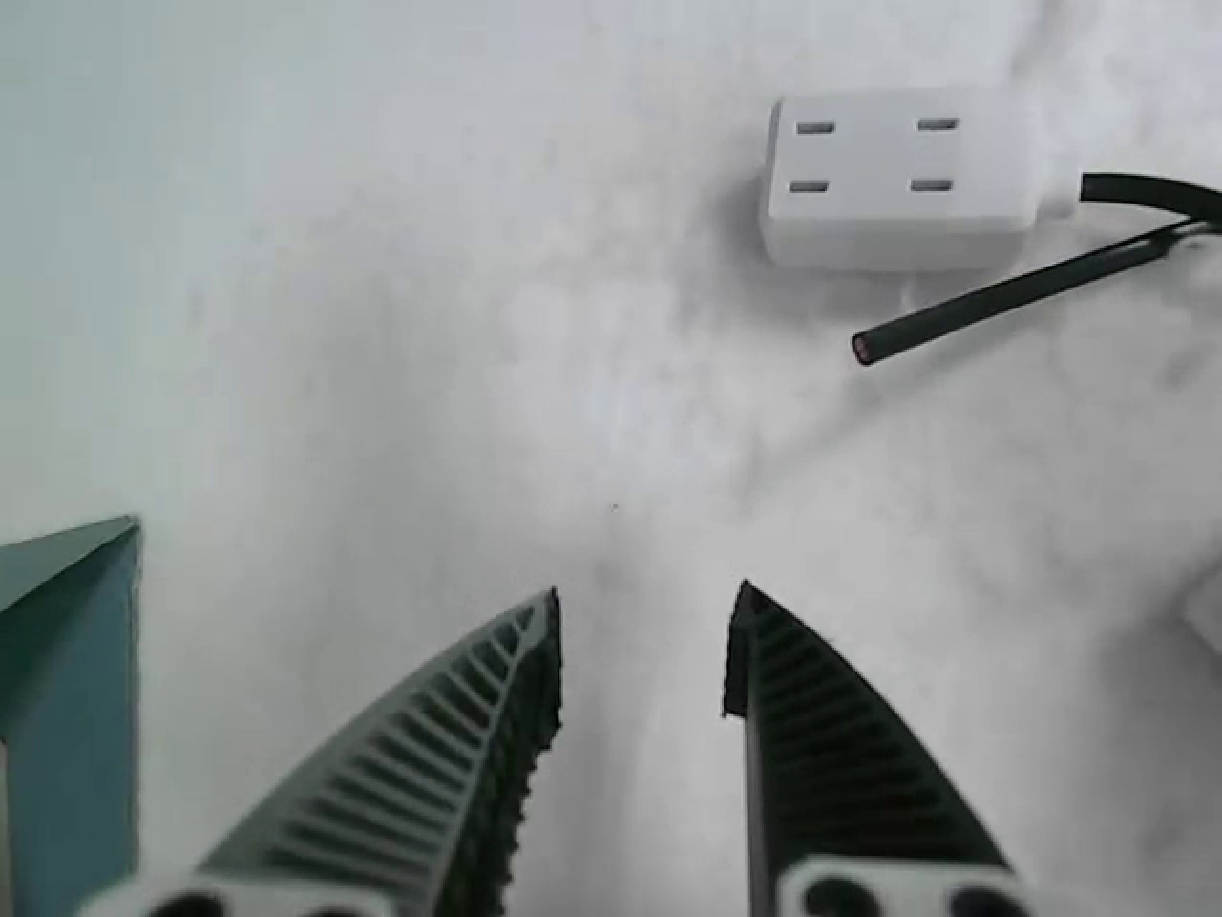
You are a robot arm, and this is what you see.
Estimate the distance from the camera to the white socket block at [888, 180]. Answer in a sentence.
The white socket block at [888, 180] is at a depth of 154 millimetres.
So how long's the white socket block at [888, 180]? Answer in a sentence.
The length of the white socket block at [888, 180] is about 56 millimetres.
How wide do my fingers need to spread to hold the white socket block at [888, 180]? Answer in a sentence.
The real width of the white socket block at [888, 180] is roughly 32 millimetres.
